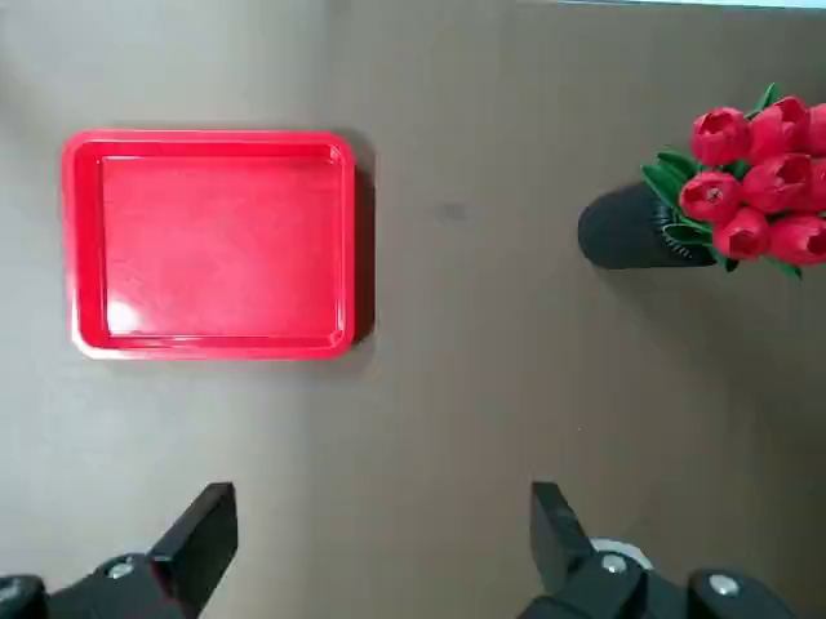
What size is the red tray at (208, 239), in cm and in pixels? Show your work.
True span ≈ 33.1 cm
Opposite edges: (65, 244), (352, 244)
Span in the image = 352 − 65 = 287 px
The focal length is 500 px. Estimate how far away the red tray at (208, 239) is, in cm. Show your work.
Distance = focal length × true span / span in the image = 500 × 33.1 / 287 = 57.7 cm
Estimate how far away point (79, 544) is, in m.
0.624
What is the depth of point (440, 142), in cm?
61.4
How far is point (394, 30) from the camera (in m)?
0.602
